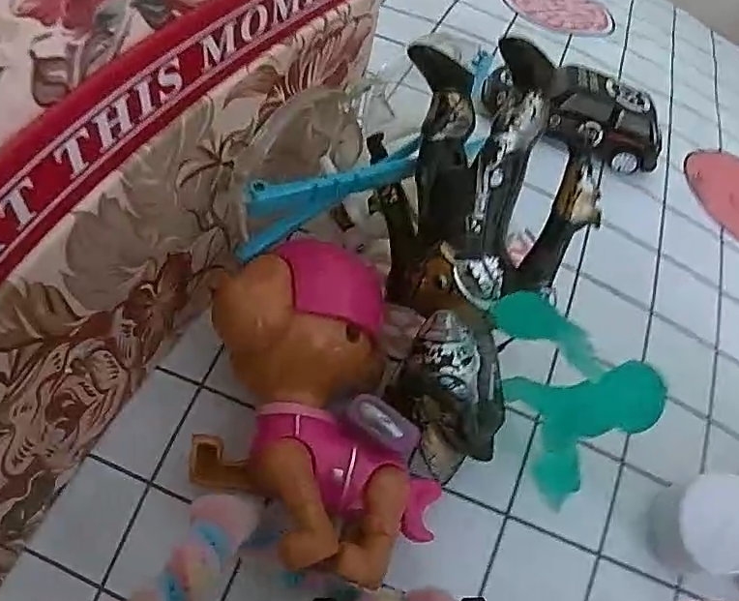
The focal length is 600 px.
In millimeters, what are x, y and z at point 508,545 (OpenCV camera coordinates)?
(41, 70, 159)

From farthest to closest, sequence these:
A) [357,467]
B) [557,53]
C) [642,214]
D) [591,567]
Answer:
[557,53] → [642,214] → [591,567] → [357,467]

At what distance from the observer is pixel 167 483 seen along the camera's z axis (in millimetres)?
155

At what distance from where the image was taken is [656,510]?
0.550ft

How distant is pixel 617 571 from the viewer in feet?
0.518

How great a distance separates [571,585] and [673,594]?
3.9 cm

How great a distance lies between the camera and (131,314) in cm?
15.3

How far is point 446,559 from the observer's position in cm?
15.4

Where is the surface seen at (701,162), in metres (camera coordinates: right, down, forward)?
(0.168, -0.082, 0.271)

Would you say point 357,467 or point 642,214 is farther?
point 642,214

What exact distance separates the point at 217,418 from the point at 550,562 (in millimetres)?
108

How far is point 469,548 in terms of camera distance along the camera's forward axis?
15.7 cm

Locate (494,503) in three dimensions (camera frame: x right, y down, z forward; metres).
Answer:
(0.037, 0.059, 0.165)

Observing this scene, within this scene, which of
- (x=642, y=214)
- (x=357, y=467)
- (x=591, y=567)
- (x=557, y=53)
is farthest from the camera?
(x=557, y=53)

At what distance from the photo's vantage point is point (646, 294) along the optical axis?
0.216 meters

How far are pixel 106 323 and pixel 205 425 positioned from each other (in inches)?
1.70

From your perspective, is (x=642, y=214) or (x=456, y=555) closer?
(x=456, y=555)

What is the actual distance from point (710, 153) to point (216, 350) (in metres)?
0.267

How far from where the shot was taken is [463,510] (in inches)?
6.39

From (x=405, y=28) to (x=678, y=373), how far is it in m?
0.209

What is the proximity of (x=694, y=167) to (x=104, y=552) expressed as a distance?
30.2 centimetres

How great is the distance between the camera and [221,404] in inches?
6.69

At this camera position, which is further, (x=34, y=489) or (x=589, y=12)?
(x=589, y=12)
